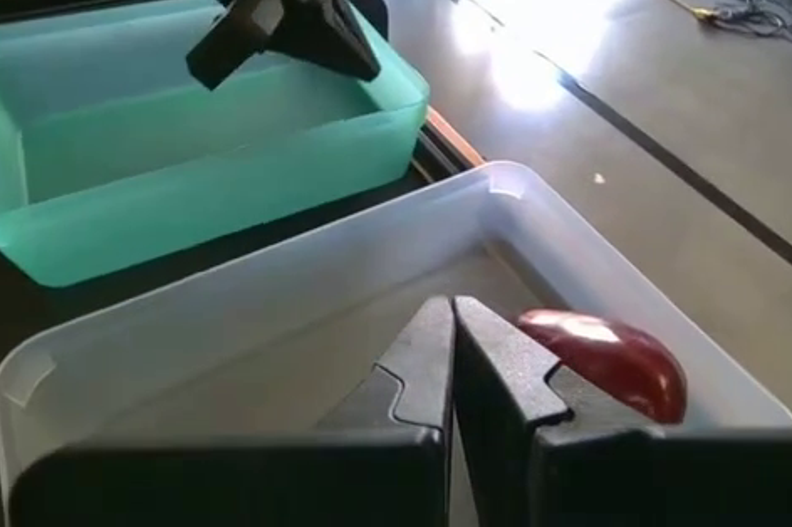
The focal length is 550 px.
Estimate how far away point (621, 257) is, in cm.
25.7
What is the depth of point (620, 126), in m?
1.93
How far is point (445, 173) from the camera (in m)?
0.37
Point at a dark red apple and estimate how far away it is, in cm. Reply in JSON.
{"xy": [604, 349], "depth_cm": 22.3}
